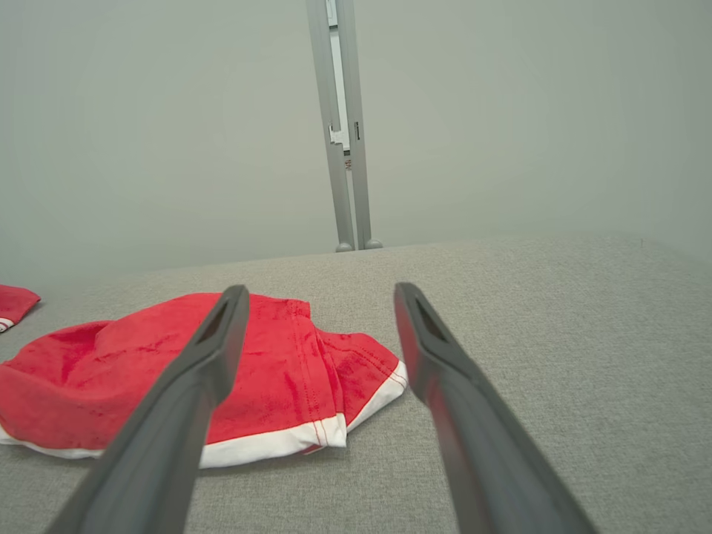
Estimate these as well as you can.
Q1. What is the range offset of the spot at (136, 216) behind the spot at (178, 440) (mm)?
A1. 750

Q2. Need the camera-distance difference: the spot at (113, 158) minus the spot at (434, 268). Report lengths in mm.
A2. 289

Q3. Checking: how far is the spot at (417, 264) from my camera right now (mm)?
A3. 472

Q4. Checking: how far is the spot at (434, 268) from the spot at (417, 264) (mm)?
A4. 24

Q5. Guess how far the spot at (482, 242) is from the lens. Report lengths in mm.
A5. 516

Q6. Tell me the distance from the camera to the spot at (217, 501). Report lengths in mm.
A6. 225

